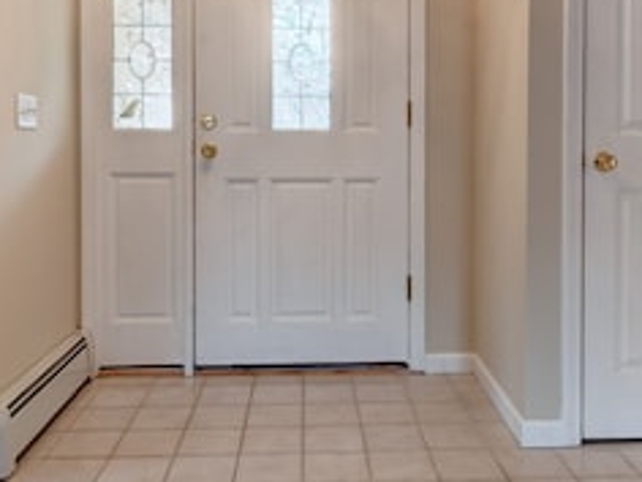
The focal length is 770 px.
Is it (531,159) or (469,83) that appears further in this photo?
(469,83)

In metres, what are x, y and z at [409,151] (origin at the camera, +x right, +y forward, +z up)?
(0.39, 3.33, 0.40)

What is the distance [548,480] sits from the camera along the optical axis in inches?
93.6

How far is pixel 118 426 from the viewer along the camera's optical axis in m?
2.86

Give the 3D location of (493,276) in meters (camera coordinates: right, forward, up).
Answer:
(0.68, 3.04, -0.12)

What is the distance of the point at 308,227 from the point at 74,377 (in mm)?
1108

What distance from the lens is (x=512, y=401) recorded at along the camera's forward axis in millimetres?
2754

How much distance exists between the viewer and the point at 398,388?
322 cm

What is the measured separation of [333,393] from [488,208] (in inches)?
37.9

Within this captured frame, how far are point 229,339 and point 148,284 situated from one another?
16.7 inches

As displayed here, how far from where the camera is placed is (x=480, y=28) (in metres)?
3.13

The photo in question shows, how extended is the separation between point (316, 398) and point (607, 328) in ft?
3.74

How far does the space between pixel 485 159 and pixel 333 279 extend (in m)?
0.84

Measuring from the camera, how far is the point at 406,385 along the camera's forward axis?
326cm

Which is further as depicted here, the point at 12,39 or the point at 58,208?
the point at 58,208

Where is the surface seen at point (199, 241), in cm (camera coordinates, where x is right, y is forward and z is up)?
(-52, 337, 2)

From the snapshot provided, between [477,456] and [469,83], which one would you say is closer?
[477,456]

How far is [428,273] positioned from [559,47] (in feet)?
4.14

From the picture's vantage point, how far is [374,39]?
325 cm

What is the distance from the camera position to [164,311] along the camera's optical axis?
342cm

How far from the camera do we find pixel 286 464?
2512 millimetres
